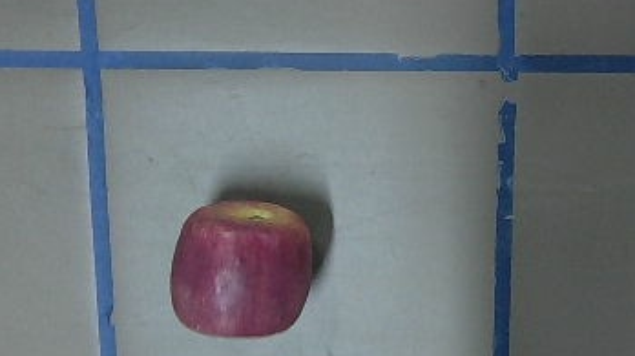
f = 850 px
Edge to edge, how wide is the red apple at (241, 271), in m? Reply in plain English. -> Side to side, the width of the red apple at (241, 271) is about 0.073 metres.
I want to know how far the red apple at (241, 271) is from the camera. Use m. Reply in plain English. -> The depth of the red apple at (241, 271) is 0.443 metres.
